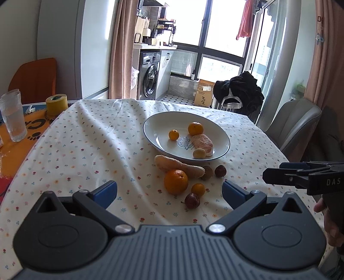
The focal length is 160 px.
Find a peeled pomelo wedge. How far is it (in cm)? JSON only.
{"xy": [202, 142], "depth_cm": 37.0}
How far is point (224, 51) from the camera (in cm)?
233.8
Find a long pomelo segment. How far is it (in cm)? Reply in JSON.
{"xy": [180, 166], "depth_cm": 27.6}
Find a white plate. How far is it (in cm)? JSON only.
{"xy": [159, 123], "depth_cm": 41.3}
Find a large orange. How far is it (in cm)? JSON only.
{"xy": [176, 181], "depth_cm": 25.1}
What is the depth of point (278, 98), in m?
1.112
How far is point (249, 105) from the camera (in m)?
1.162
